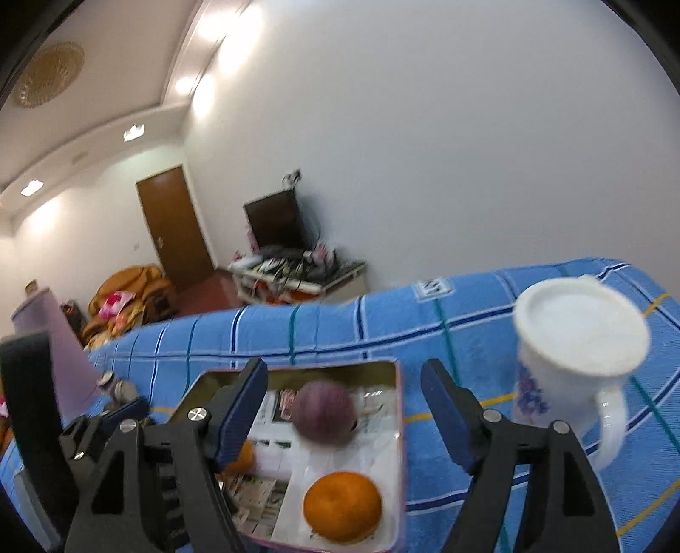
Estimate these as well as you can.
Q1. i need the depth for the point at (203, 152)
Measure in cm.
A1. about 274.8 centimeters

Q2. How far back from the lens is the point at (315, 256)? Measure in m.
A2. about 1.620 meters

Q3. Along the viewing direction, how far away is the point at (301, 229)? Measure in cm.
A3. about 168.6 centimeters

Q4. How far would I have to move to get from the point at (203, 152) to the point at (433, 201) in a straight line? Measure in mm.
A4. about 3163 millimeters

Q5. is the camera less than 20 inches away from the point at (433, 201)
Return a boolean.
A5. false

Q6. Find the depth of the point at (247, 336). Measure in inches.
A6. about 11.3 inches

